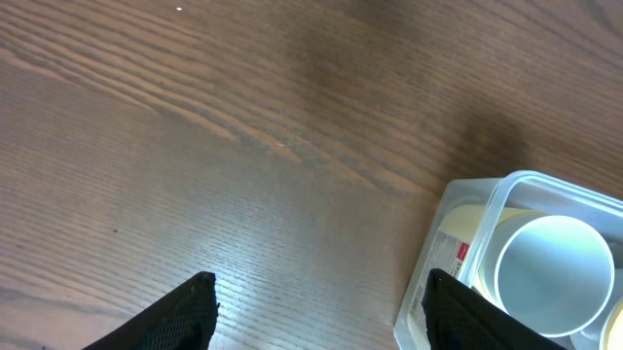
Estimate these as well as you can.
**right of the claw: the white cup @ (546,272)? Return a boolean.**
True

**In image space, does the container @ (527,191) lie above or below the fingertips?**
In the picture, the container @ (527,191) is above the fingertips.

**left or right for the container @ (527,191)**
Going by the photo, right.

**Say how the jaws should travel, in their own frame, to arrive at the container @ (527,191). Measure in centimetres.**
The gripper should go 14.7 centimetres right, 3.2 centimetres down and 11.9 centimetres forward.

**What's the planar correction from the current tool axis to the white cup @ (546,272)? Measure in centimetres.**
It's 17.3 centimetres right and 9.5 centimetres down.

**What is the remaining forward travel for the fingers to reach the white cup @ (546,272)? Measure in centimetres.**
About 10.7 centimetres, forward only.

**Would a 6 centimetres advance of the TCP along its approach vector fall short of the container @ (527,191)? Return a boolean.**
True

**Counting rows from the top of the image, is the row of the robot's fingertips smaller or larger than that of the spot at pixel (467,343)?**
The row number is smaller for the robot's fingertips.

